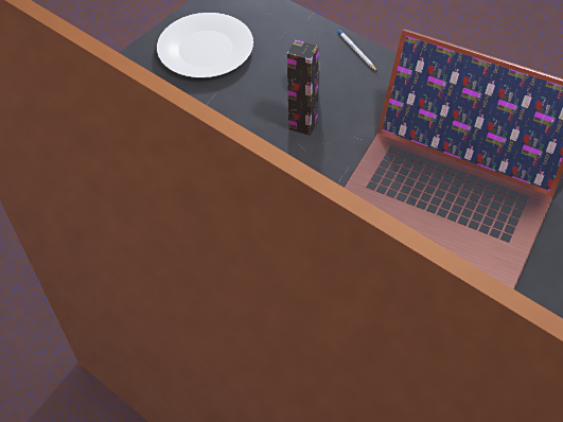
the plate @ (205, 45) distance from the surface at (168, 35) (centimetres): 8
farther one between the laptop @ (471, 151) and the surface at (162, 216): laptop @ (471, 151)
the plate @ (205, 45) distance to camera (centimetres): 169
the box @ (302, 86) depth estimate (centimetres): 144
